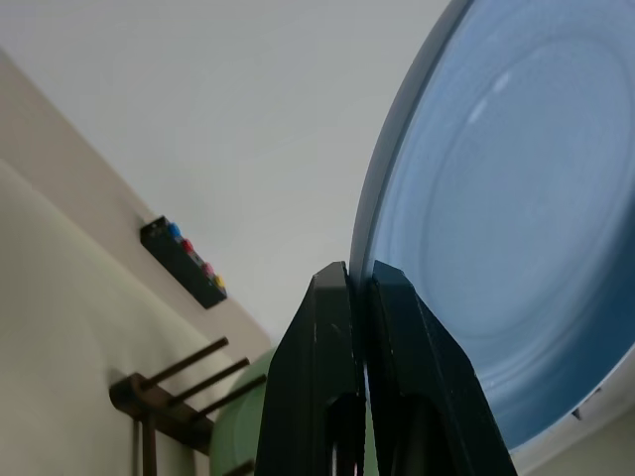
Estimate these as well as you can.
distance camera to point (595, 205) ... 6 inches
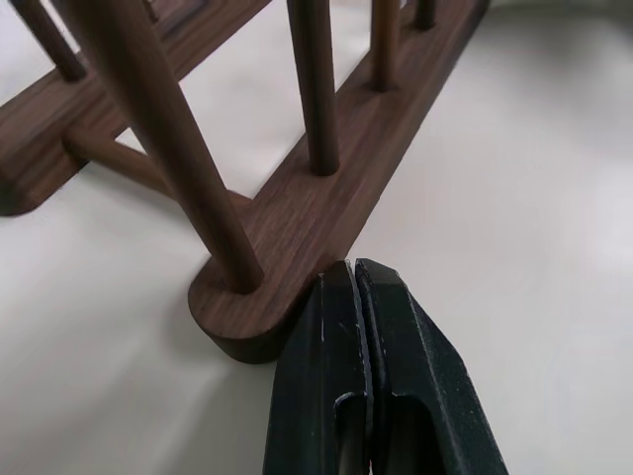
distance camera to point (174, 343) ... 4 inches
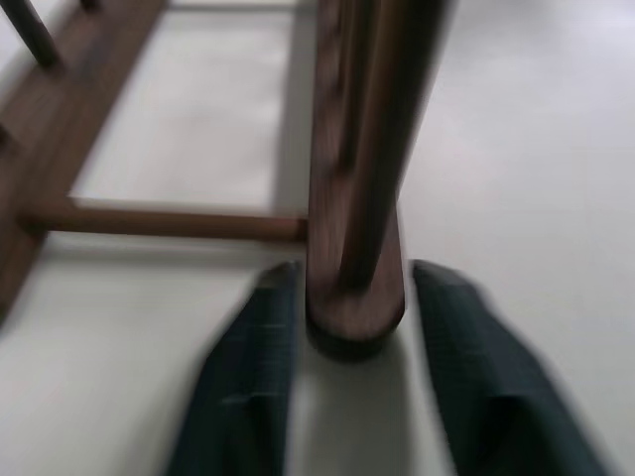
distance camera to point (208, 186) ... 5 inches
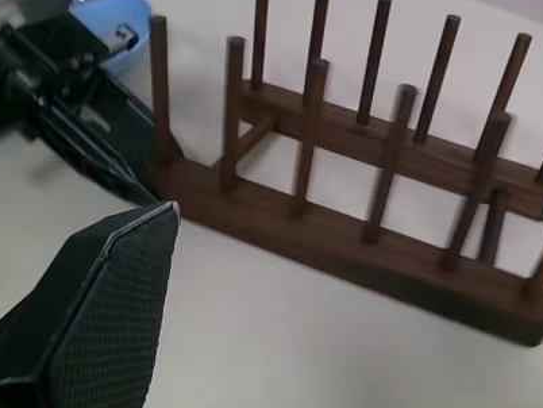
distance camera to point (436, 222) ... 12 inches
